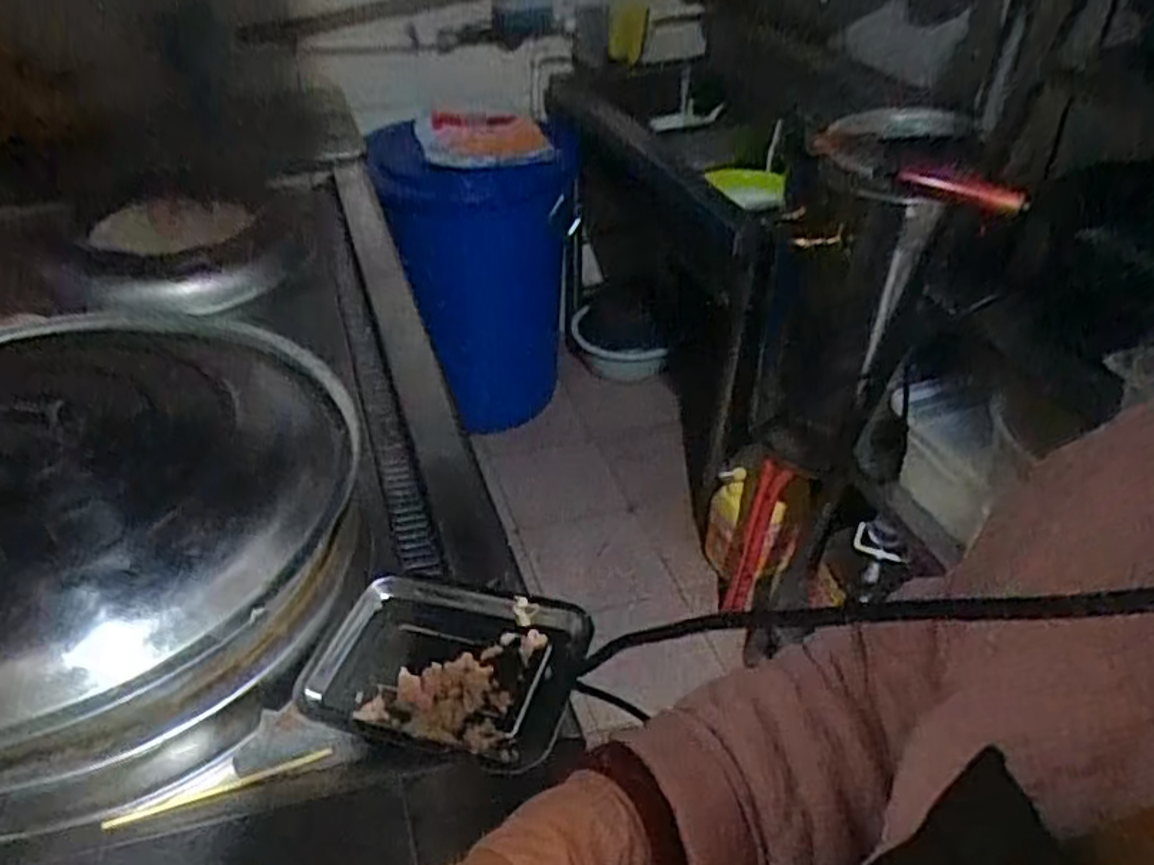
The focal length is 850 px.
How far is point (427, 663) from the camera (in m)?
0.790
